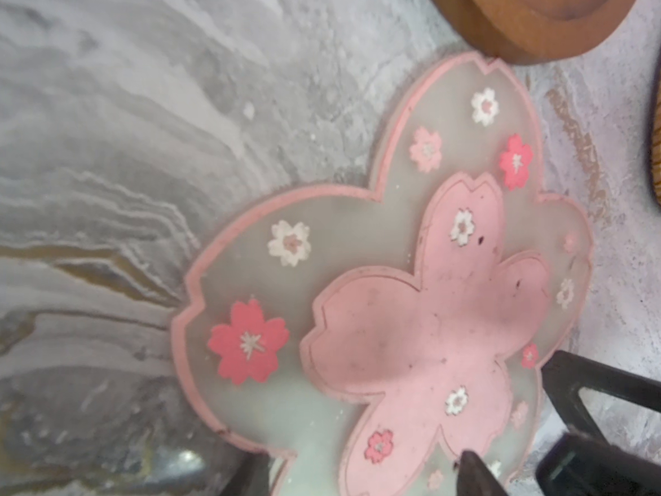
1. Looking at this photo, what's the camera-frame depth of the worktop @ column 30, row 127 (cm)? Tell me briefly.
6.5 centimetres or so.
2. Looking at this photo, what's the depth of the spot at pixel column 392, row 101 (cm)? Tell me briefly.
9.2 centimetres or so.
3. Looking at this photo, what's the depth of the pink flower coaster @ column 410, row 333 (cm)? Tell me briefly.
10.9 centimetres or so.
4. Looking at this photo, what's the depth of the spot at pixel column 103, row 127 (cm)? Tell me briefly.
6.9 centimetres or so.
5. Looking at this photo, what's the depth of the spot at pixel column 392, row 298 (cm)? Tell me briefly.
10.3 centimetres or so.
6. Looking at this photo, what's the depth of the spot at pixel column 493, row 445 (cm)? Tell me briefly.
14.4 centimetres or so.
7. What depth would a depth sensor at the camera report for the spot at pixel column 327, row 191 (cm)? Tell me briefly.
Roughly 8.9 centimetres from the viewpoint.
